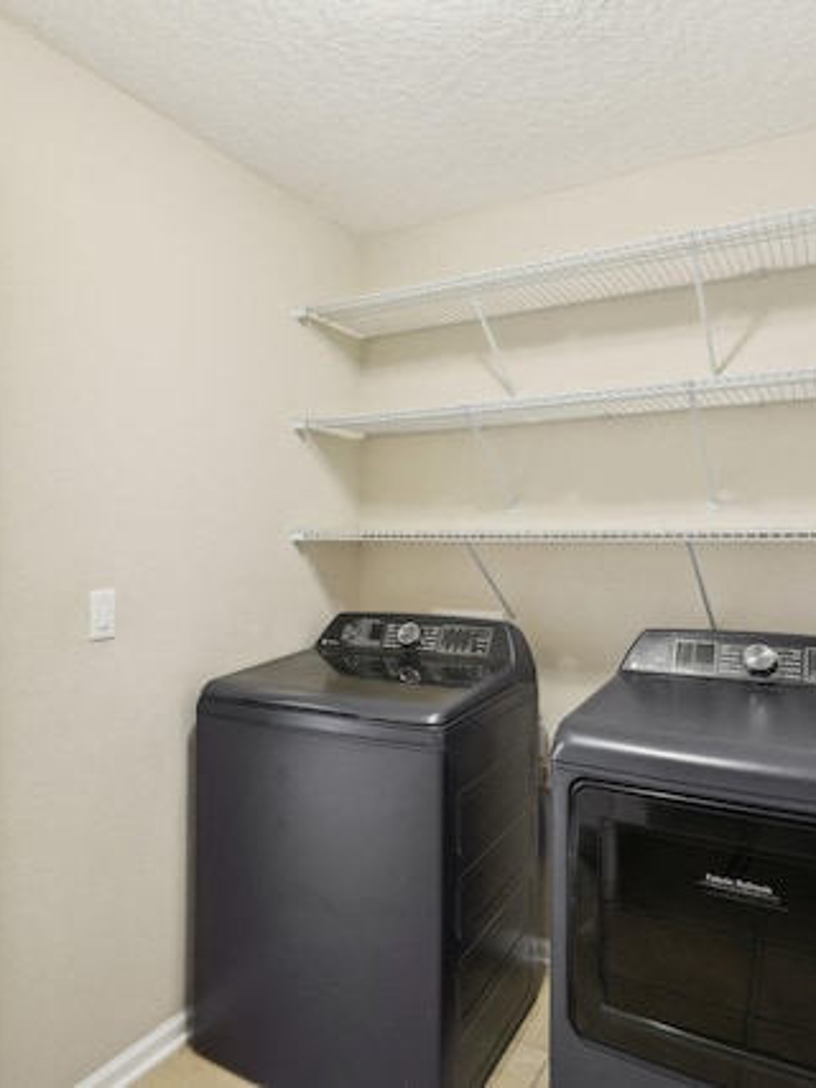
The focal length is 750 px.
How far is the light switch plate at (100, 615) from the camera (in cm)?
174.3
